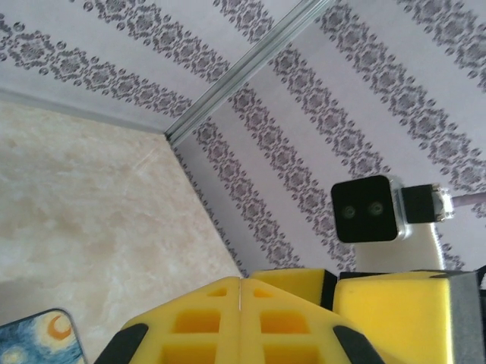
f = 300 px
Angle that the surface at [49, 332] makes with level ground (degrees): 1
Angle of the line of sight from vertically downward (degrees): 70
